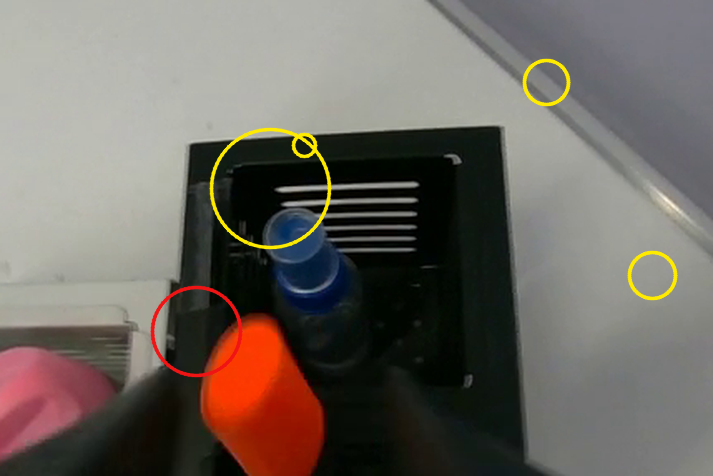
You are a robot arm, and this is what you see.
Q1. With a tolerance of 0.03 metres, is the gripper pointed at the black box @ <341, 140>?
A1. Yes.

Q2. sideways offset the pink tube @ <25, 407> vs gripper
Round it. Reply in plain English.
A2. The side-to-side move that centers the gripper on the pink tube @ <25, 407> is 0.07 metres left.

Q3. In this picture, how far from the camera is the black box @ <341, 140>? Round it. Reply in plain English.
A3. The black box @ <341, 140> lies at roughly 0.22 metres from the camera.

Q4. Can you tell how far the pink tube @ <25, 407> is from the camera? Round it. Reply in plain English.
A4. Measured from the camera, the pink tube @ <25, 407> is 0.18 metres away.

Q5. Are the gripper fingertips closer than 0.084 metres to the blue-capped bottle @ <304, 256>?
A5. Yes.

